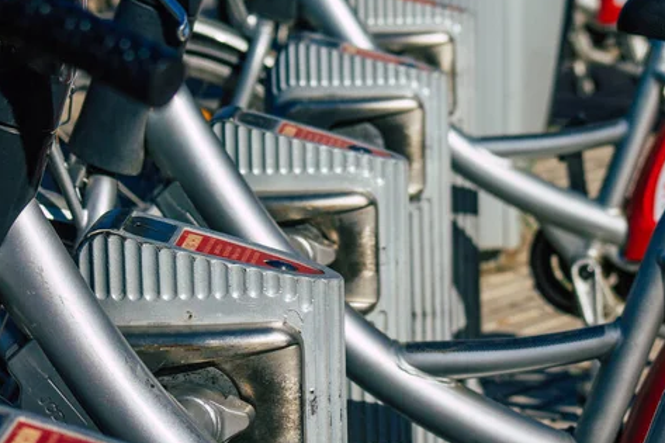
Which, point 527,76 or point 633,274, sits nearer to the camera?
point 633,274

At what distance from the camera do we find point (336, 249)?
2.49m

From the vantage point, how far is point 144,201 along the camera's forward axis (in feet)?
8.31

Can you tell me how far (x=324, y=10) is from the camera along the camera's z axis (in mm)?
3399

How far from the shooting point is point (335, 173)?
2.45m

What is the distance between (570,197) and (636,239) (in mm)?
207

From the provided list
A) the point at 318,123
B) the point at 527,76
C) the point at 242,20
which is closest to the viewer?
the point at 318,123

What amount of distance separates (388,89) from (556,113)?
4.27m

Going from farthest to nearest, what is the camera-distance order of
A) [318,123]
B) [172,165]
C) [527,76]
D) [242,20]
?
1. [527,76]
2. [242,20]
3. [318,123]
4. [172,165]

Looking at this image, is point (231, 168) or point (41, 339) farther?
point (231, 168)

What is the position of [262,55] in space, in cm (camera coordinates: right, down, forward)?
(-16, -38, 334)

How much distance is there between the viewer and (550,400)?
3841mm

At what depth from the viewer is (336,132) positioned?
2860mm

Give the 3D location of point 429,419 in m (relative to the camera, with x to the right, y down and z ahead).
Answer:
(0.15, 0.30, 2.21)

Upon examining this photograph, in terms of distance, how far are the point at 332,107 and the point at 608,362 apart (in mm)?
798

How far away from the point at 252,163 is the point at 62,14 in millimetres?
1371

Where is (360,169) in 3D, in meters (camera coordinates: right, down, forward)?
(0.05, -0.09, 2.44)

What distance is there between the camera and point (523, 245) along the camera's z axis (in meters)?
5.28

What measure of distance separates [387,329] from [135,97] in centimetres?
149

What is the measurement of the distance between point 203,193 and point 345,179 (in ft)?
1.29

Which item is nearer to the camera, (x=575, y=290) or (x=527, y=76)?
(x=575, y=290)

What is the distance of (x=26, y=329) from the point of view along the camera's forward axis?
159cm

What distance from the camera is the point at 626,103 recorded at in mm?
6997
